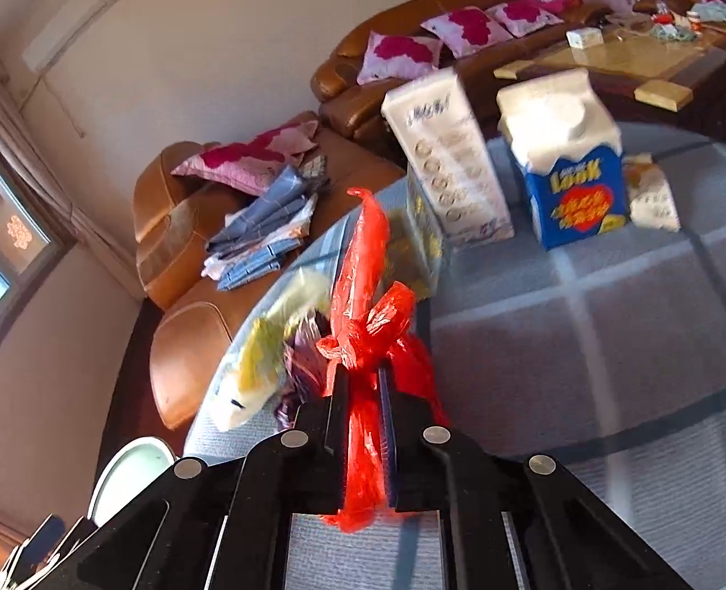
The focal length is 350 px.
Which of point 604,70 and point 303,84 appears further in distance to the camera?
point 303,84

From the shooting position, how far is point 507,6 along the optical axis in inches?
64.54

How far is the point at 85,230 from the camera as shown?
1893mm

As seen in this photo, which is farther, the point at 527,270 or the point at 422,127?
the point at 527,270

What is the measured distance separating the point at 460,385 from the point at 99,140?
114.27 inches

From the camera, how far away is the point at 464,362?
0.206m

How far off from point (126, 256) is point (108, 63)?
60.69 inches

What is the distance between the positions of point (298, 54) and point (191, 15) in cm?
88.7

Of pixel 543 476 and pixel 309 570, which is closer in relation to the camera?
pixel 543 476

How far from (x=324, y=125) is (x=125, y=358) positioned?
2.012m

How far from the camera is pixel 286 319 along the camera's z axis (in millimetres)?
242

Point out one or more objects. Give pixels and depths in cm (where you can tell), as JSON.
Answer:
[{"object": "tall white box", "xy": [446, 170], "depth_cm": 22.5}, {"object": "blue tissue pack", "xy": [569, 170], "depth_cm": 18.3}, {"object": "small white packet", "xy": [653, 197]}]

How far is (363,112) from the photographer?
155.5 cm

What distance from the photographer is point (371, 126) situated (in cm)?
158.8

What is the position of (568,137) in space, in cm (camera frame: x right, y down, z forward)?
(12.6, -9.5, 16.7)

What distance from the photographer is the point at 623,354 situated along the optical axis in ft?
0.493

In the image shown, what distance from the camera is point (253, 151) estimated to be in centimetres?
141.8

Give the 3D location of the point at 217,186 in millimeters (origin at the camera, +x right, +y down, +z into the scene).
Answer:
(-623, -463, 1338)
